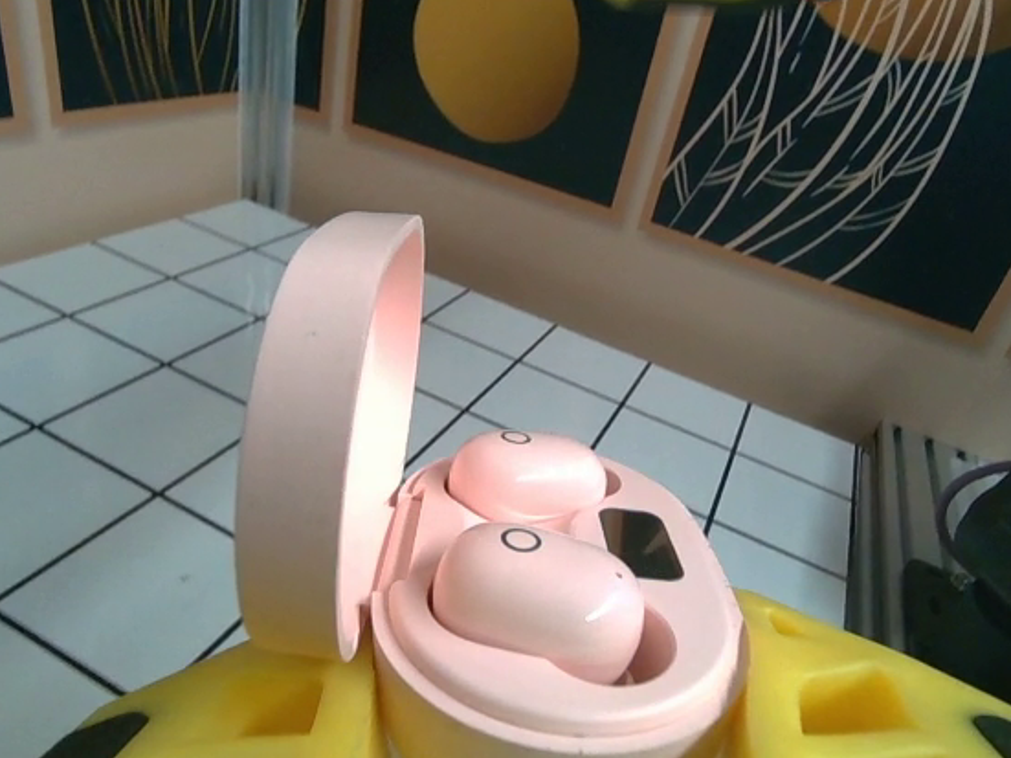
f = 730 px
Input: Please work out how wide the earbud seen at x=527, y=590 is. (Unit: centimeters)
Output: Around 1.3 centimeters, I'd say.
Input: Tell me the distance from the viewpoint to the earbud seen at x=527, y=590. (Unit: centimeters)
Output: About 6.8 centimeters from the camera.
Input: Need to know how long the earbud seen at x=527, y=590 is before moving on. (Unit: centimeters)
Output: Estimated 2.1 centimeters.
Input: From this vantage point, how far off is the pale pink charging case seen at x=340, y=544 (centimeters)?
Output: Depth: 5.9 centimeters.
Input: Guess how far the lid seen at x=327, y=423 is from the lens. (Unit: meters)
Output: That's 0.056 meters.
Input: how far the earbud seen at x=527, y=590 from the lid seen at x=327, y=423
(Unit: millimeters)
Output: It comes to 26 millimeters.
